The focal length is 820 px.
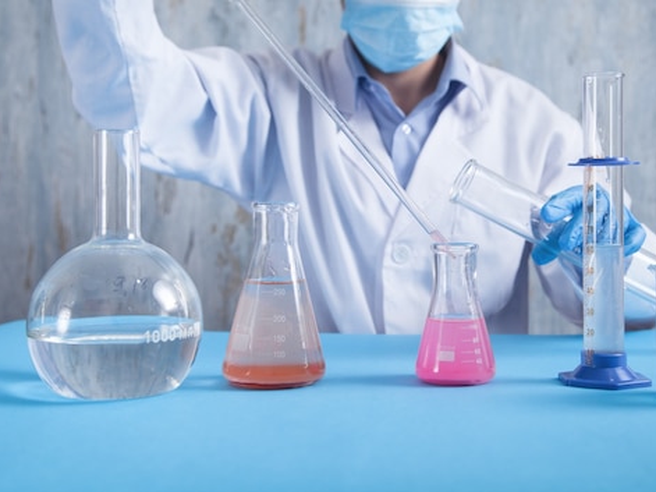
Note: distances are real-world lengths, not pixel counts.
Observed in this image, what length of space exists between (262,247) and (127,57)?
52cm

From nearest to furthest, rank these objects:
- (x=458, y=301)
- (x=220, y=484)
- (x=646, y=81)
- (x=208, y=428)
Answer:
(x=220, y=484), (x=208, y=428), (x=458, y=301), (x=646, y=81)

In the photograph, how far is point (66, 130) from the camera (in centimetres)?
226

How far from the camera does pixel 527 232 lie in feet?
3.53

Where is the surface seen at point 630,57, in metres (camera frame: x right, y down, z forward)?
(0.82, -0.51, 2.21)

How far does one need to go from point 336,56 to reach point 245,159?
29 centimetres

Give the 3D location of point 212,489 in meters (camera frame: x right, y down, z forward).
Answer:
(-0.08, 0.17, 0.56)

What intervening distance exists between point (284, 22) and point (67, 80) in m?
0.60

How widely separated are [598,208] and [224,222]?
1526 mm

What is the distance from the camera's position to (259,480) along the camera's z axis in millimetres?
577

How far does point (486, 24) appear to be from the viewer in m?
2.23

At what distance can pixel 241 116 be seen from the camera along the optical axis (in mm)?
1547

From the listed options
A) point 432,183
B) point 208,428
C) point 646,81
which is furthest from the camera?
point 646,81

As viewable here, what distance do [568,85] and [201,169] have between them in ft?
3.84

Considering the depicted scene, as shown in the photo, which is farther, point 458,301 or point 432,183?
point 432,183

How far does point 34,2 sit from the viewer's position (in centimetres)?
223

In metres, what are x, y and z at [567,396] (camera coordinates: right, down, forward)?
(0.24, 0.15, 0.81)

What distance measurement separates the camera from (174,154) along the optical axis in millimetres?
1469

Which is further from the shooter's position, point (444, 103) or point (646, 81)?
point (646, 81)

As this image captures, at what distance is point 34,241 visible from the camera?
2.29 metres

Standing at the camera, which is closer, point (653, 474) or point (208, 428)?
point (653, 474)

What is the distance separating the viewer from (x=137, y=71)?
1282mm
